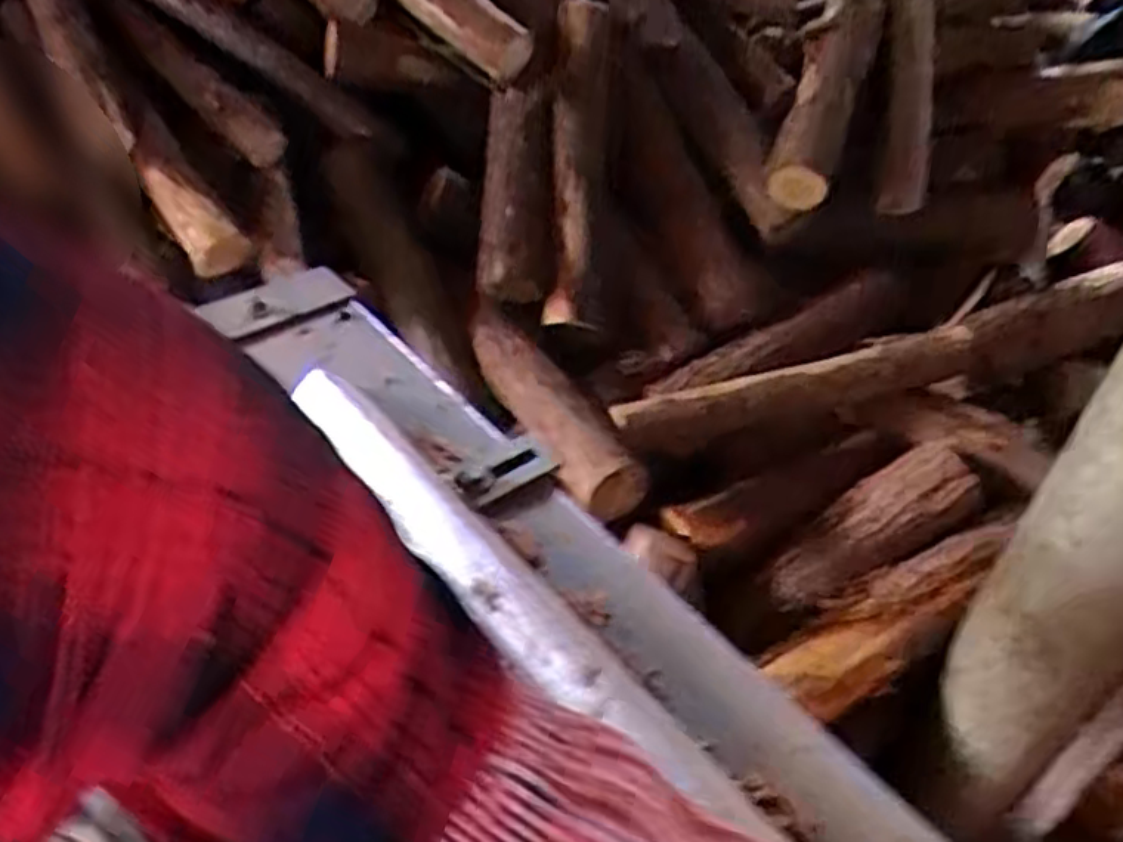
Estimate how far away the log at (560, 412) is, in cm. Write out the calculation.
Endpoints: (476, 310), (632, 511)
Physical size ≈ 34.0 cm
Size in the image = √((632 − 476)² + (511 − 310)²) = 254 px
Focal length ≈ 930 px
Distance from the camera = focal length × physical size ÷ size in the image = 930 × 34.0 ÷ 254 = 124.5 cm
